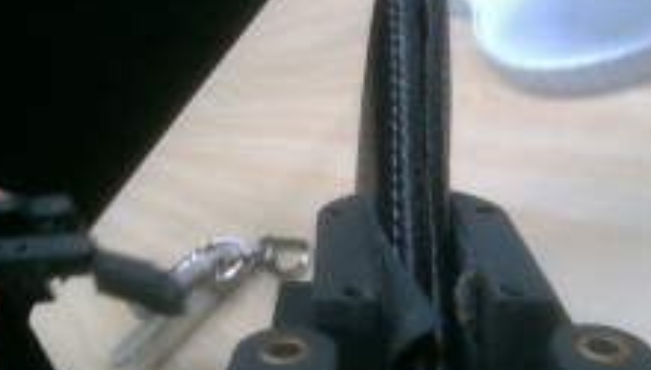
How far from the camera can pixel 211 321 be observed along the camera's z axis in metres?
0.347

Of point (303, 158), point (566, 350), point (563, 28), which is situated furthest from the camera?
point (303, 158)

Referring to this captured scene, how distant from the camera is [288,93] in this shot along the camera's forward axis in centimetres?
45.6

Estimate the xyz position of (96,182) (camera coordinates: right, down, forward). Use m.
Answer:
(-0.411, -0.005, 1.168)

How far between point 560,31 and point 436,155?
187 mm

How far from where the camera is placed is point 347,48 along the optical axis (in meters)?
0.432

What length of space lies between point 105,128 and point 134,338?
0.845 m

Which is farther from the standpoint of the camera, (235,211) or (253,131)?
(253,131)

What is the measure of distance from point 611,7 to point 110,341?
345mm

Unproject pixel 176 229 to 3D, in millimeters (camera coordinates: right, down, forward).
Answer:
(-103, 31, 447)

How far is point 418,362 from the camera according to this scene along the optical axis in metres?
0.084

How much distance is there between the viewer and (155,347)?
0.371 metres

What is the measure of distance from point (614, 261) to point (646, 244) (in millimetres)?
11

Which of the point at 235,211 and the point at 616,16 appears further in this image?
the point at 235,211

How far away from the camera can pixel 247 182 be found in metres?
0.418

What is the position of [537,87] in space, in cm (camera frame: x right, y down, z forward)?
(9.2, -4.3, 27.9)

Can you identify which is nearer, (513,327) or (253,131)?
(513,327)

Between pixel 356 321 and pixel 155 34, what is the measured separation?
3.926ft

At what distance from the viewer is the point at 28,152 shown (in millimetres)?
1100

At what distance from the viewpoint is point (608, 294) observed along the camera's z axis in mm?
198

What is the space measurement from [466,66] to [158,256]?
24.4 centimetres

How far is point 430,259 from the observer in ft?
0.307

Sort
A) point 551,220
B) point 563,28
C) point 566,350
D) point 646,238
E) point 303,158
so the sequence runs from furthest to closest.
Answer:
1. point 303,158
2. point 563,28
3. point 551,220
4. point 646,238
5. point 566,350
